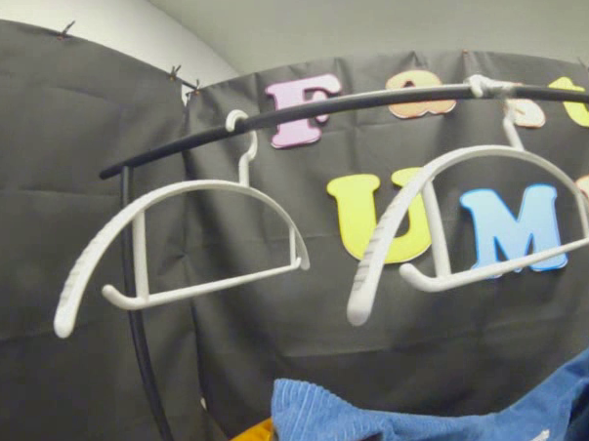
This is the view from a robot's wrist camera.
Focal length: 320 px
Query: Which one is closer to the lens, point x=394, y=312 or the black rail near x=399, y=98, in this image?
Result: black rail near x=399, y=98
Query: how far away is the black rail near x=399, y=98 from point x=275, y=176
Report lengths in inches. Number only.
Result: 32.6
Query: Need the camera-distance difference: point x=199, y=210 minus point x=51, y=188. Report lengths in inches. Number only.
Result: 16.8
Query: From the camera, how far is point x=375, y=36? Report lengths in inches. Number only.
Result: 93.3
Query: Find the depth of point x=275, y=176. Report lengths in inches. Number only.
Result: 43.1
